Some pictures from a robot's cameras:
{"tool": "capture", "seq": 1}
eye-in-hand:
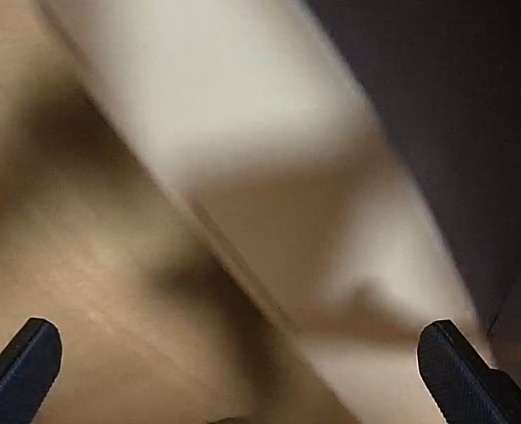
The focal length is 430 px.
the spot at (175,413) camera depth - 36.8 cm
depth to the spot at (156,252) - 35.7 cm
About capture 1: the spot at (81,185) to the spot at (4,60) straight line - 12.3 cm
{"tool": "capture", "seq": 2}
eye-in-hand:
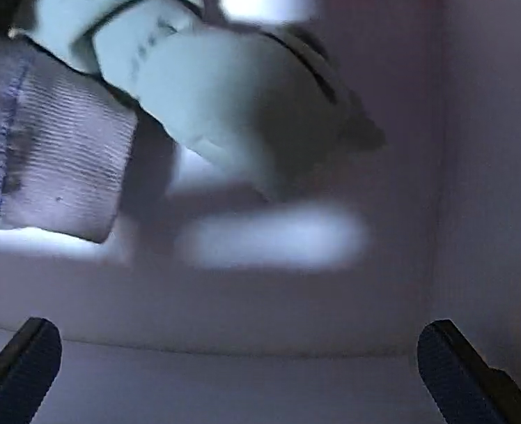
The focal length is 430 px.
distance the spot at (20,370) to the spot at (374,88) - 15.2 cm
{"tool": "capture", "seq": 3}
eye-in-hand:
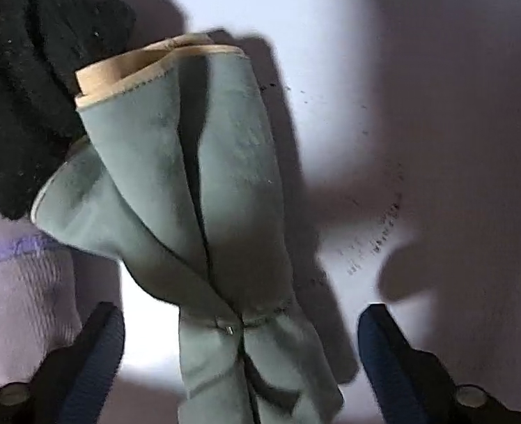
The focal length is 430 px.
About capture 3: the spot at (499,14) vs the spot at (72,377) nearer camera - the spot at (72,377)
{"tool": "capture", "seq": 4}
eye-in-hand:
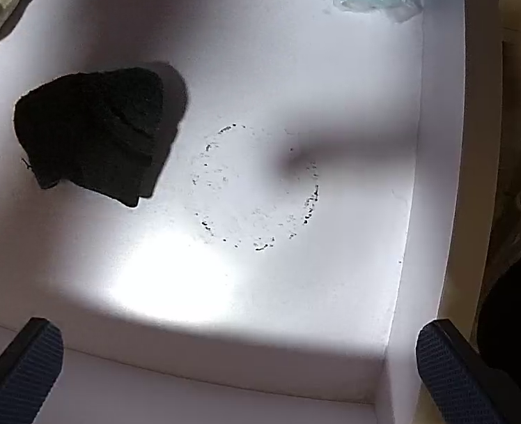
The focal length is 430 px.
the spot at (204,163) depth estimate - 23.8 cm
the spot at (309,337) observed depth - 24.1 cm
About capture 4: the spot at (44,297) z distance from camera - 25.4 cm
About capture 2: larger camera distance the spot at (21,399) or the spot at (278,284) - the spot at (278,284)
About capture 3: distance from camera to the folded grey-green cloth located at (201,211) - 11.5 cm
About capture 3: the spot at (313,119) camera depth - 13.5 cm
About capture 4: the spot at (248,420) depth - 22.2 cm
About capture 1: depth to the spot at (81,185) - 32.2 cm
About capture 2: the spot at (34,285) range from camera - 17.4 cm
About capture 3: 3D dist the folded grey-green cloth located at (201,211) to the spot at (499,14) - 12.3 cm
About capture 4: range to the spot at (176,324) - 24.9 cm
